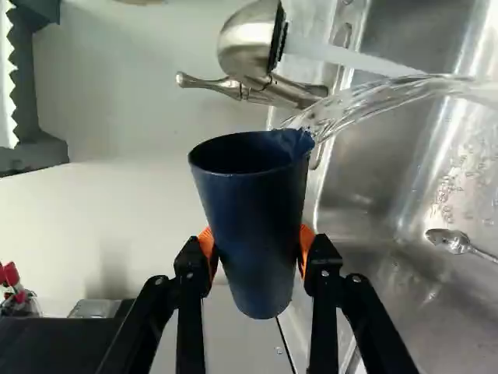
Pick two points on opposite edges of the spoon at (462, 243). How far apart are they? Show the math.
True size ≈ 3.4 cm
Edge pixels: (460, 254), (464, 233)
Size in the image = √((464 − 460)² + (254 − 233)²) = 21 px
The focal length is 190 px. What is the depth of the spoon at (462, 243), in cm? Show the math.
Depth = focal length × true size / size in the image = 190 × 3.4 / 21 = 30.8 cm
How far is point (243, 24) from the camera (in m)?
0.135
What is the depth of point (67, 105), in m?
0.373
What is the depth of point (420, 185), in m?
0.345
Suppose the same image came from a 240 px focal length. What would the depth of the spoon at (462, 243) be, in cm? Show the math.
Depth = focal length × true size / size in the image = 240 × 3.4 / 21 = 38.9 cm
